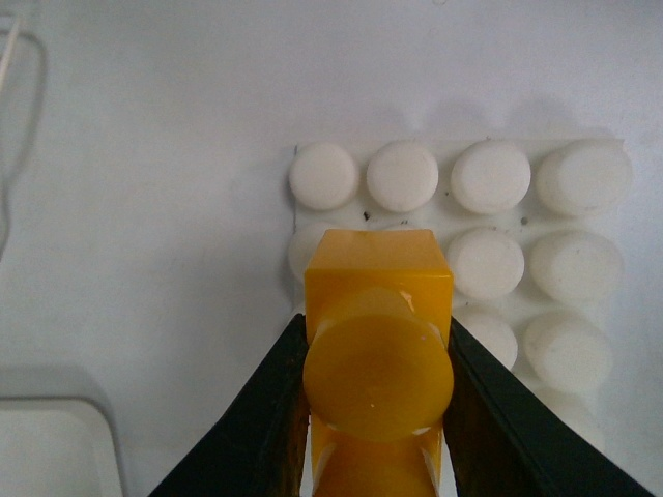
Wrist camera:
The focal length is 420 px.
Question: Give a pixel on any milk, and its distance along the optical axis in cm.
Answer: I don't see the milk anywhere in the frame.

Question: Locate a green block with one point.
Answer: I can't find the green block in this picture.

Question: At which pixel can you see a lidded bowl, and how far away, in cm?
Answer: I can't tell, because I don't see any lidded bowl.

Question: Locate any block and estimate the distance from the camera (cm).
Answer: (379, 361), 7.2 centimetres

